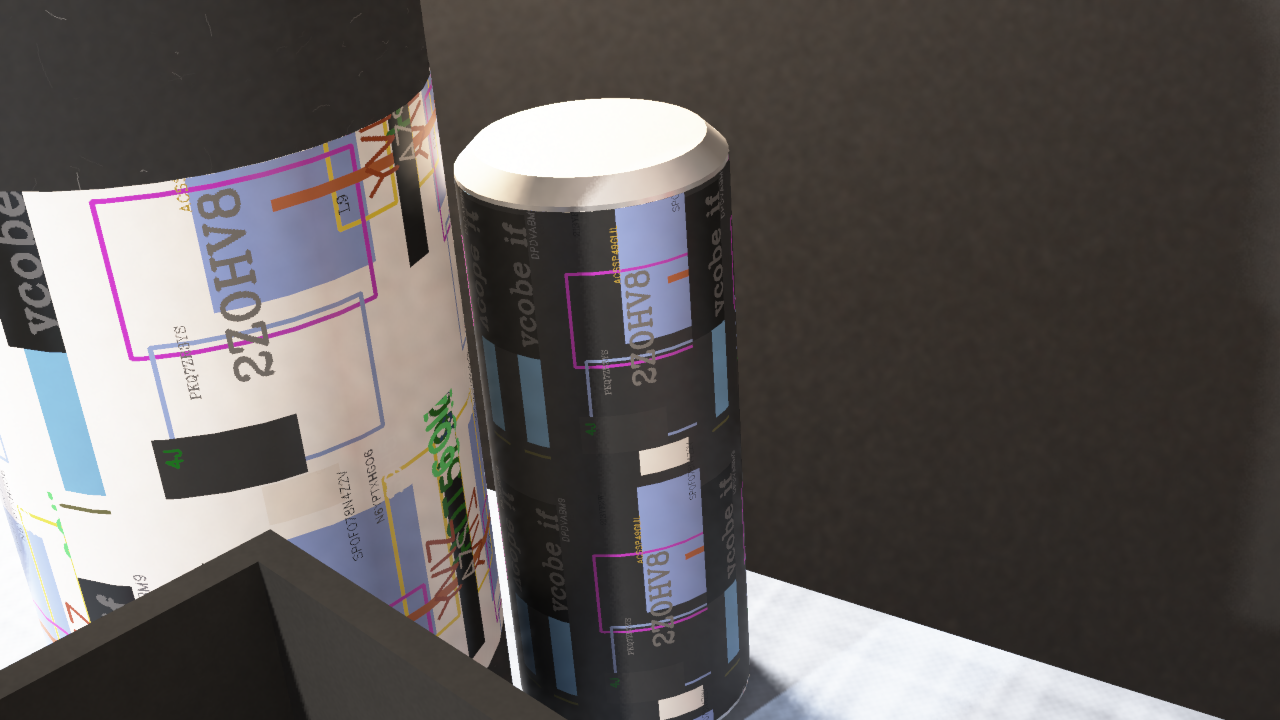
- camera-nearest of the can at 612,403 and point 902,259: can at 612,403
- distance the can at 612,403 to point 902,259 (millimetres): 265
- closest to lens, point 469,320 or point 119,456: point 119,456
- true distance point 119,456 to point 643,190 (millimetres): 99
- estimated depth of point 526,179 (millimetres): 265
